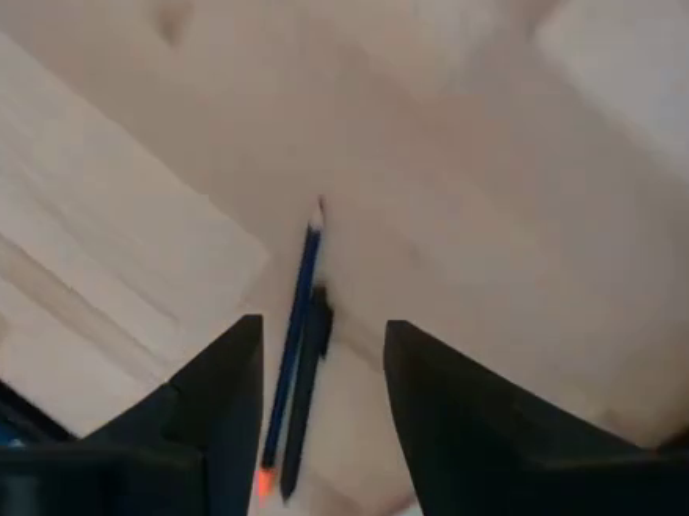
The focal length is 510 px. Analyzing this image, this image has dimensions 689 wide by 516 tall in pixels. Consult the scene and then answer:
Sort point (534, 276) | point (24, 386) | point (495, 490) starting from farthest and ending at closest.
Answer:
point (24, 386)
point (534, 276)
point (495, 490)

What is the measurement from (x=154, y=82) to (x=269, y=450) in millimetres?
213

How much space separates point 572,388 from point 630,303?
51 millimetres

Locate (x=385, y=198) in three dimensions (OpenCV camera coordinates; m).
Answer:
(0.018, -0.028, 0.239)

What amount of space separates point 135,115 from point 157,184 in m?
0.03

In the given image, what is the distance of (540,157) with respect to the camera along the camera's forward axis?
22.7cm

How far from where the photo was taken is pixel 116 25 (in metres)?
0.22

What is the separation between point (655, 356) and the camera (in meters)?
0.26

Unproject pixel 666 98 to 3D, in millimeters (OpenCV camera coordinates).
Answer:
(126, -64, 215)

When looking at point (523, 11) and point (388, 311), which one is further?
point (388, 311)

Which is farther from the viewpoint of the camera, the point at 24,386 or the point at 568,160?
the point at 24,386

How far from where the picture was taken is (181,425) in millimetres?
60

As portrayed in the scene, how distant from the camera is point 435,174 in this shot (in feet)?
0.77

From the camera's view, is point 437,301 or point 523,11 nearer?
point 523,11

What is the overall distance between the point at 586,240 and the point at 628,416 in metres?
0.10

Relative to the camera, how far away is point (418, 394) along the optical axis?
0.09 meters

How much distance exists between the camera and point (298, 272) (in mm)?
253

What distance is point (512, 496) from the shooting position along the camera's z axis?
6.4 centimetres

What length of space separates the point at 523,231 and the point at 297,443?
0.17 metres

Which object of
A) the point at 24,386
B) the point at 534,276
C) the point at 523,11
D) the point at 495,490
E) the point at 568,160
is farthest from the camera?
the point at 24,386

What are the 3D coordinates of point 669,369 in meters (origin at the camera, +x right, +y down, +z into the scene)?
(0.153, 0.053, 0.261)

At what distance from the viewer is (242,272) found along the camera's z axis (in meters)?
0.26
